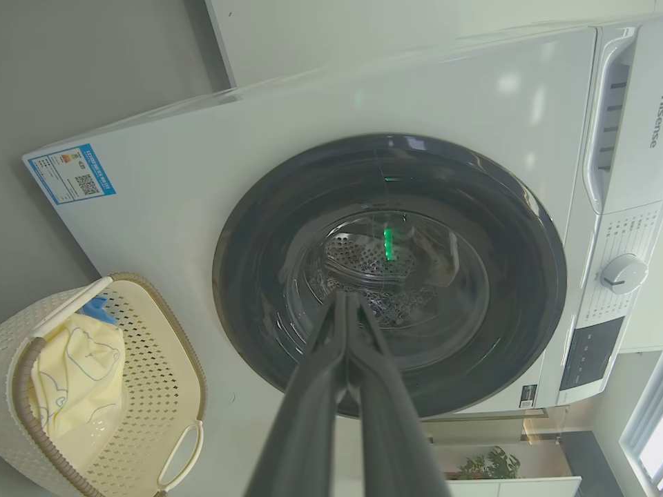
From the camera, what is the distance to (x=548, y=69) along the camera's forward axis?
1.095 feet

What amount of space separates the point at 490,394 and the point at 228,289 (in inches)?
16.19

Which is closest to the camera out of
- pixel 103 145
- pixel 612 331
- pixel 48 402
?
pixel 48 402

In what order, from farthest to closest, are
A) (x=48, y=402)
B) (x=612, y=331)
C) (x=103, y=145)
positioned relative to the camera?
(x=612, y=331)
(x=103, y=145)
(x=48, y=402)

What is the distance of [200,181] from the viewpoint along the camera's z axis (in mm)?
412

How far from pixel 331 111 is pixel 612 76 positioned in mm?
288

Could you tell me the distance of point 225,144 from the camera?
392 mm

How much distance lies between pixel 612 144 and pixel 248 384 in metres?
0.616

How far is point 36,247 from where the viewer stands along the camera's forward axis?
0.486 meters

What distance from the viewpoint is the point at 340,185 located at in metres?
0.399

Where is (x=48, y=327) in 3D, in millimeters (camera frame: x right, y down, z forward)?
(-283, 79, 330)

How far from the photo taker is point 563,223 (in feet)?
1.340

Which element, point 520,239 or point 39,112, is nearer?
point 520,239

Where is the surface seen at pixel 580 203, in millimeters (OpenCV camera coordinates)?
(299, -54, 397)

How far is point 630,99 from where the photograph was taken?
0.338 metres

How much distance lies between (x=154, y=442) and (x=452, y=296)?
50.3 centimetres

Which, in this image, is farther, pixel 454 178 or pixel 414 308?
pixel 414 308

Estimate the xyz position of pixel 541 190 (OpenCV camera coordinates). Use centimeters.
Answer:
(24.7, -6.8, 39.1)

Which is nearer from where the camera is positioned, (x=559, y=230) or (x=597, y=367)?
(x=559, y=230)

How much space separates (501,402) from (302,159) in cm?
53.4

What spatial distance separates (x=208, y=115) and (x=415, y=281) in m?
0.358

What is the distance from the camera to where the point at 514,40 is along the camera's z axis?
1.078 feet

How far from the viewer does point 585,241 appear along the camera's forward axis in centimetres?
41.8
